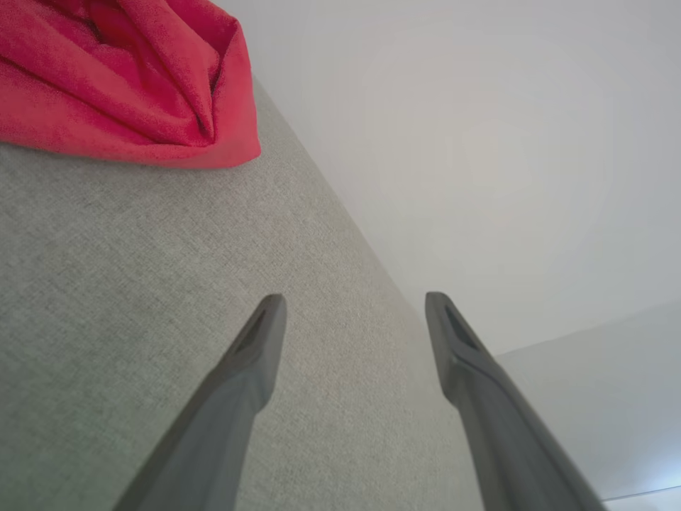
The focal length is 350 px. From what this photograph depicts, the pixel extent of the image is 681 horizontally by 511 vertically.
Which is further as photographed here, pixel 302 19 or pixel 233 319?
pixel 302 19

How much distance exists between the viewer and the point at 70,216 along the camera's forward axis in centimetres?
15.6

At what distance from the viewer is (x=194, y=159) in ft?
0.611

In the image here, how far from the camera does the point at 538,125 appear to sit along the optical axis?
56.2 centimetres

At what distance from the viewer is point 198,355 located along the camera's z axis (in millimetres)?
178

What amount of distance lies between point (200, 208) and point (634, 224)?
77.5 cm

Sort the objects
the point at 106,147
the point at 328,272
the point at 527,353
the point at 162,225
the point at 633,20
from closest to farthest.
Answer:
the point at 106,147, the point at 162,225, the point at 328,272, the point at 633,20, the point at 527,353

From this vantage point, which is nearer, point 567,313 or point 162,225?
point 162,225

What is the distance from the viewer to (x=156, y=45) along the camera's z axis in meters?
0.173

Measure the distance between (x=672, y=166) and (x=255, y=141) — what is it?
724 mm

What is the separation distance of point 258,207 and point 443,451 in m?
0.325

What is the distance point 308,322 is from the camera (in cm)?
25.9

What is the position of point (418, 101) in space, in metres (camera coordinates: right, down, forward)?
(0.127, -0.251, 0.565)

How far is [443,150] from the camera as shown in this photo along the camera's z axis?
601 mm

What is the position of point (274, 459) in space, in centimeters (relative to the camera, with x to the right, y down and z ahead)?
(-3.6, 11.4, 18.9)

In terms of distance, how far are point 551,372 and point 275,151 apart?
89.8 centimetres

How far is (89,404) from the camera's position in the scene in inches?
5.29

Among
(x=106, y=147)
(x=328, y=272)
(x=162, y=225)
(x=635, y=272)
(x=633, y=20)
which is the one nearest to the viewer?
(x=106, y=147)

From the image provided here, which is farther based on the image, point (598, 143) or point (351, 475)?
point (598, 143)

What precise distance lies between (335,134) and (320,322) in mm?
425

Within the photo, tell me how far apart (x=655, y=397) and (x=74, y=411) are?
4.141 feet

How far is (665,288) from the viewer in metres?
0.695

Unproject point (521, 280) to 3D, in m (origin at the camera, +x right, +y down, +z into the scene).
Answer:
(0.390, 0.054, 0.721)
